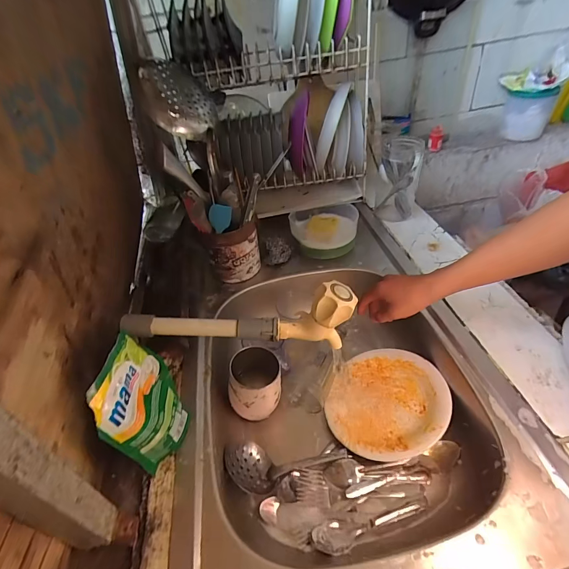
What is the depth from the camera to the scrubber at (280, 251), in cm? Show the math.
Edge pixels: (278, 236), (278, 265)
Real size across the view: about 6.3 cm
Apparent size = 265 - 236 = 29 px
Focal length: about 330 px
Distance from the camera = focal length * real size / apparent size = 330 * 6.3 / 29 = 71.7 cm
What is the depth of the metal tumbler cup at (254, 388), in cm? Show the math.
Edge pixels: (255, 346), (255, 421)
Real size across the view: about 12.3 cm
Apparent size = 421 - 346 = 75 px
Distance from the camera = focal length * real size / apparent size = 330 * 12.3 / 75 = 54.1 cm
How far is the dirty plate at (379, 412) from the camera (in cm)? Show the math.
Edge pixels: (323, 406), (452, 406)
Real size across the view: about 21.3 cm
Apparent size = 452 - 323 = 129 px
Distance from the camera = focal length * real size / apparent size = 330 * 21.3 / 129 = 54.5 cm
